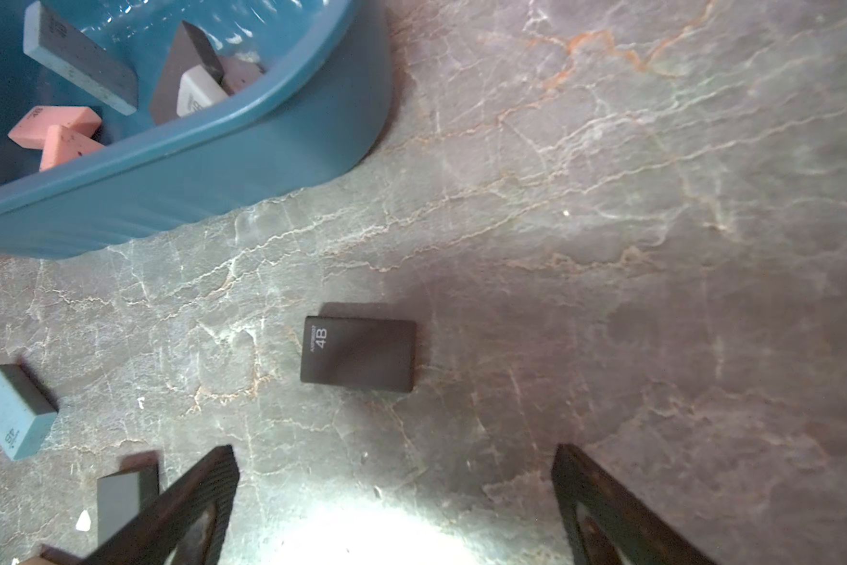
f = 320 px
Input: Which way should I slide the crop box to centre the grey-blue eraser near 57,44, right or left?
(1) right (2) left
Output: 2
Input: If the blue-grey eraser near 16,412 were pushed a little toward the left edge of the frame, would it get farther from the centre?
(1) yes (2) no
Output: 1
